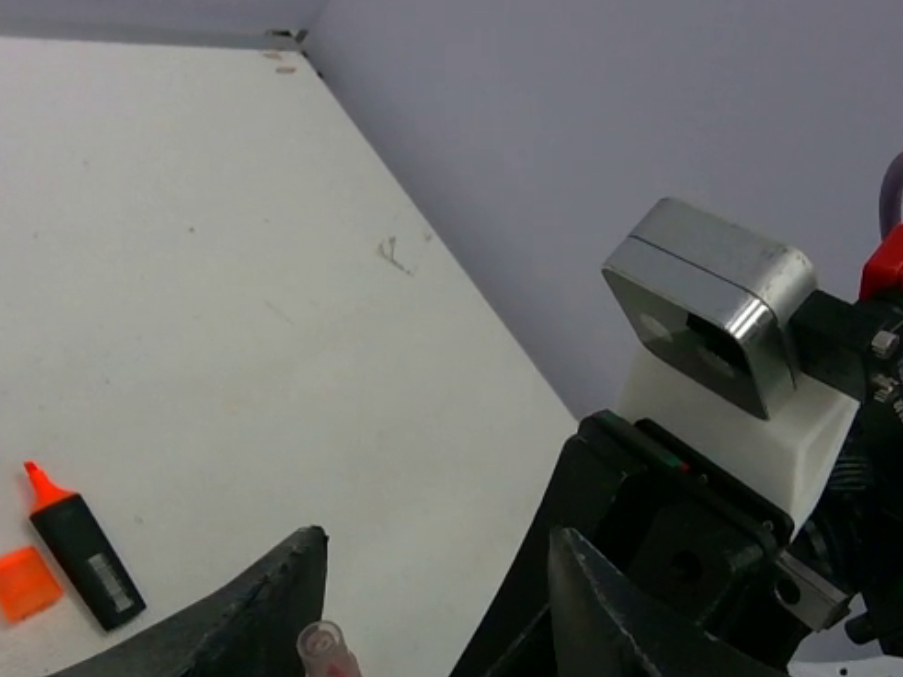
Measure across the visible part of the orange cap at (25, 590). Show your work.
True size ≈ 3.2 cm
Edges: (7, 553), (36, 611)
Size in pixels = sqrt((36 - 7)^2 + (611 - 553)^2) = 65 px
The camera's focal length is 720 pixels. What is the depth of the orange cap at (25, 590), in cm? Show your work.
Depth = focal length * true size / size in pixels = 720 * 3.2 / 65 = 35.4 cm
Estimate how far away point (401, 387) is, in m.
0.62
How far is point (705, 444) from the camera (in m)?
0.18
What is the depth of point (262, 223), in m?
0.61
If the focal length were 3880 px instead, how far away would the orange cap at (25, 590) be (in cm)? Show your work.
Depth = focal length * true size / size in pixels = 3880 * 3.2 / 65 = 191.0 cm
